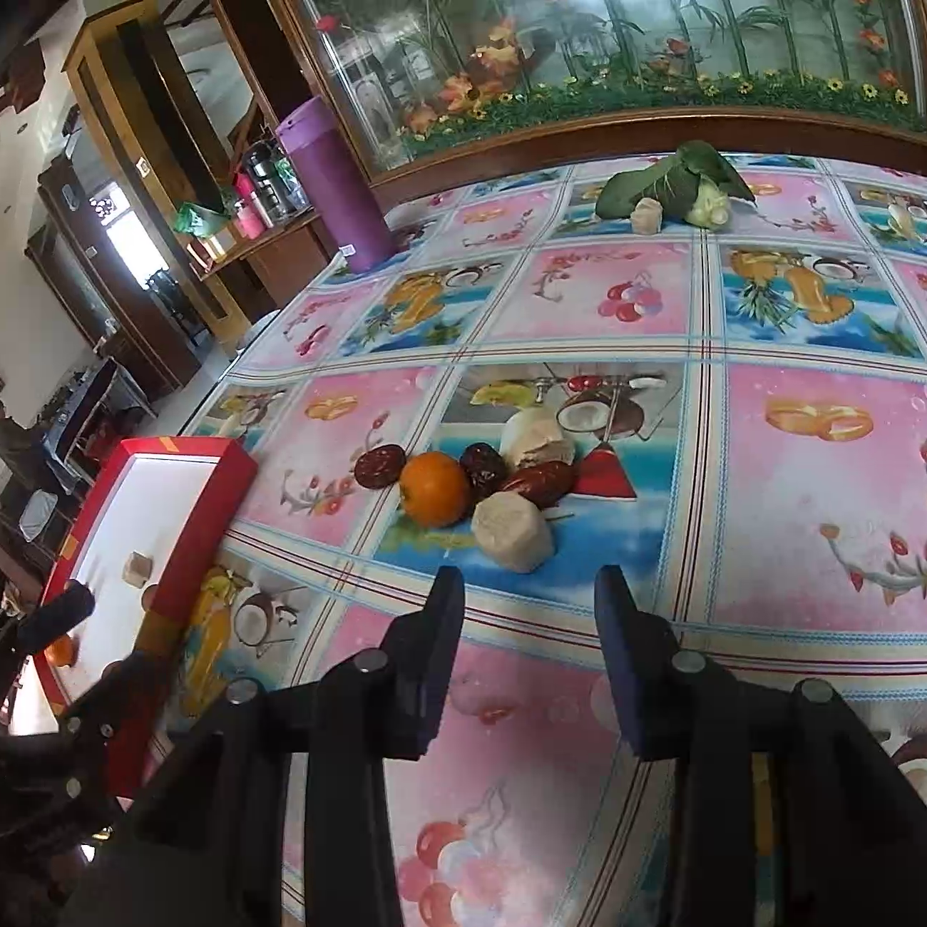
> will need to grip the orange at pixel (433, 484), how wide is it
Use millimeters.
28
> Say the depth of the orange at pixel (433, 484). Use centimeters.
17
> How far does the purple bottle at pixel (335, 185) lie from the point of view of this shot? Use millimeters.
363
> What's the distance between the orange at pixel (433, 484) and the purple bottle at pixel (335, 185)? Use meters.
0.40
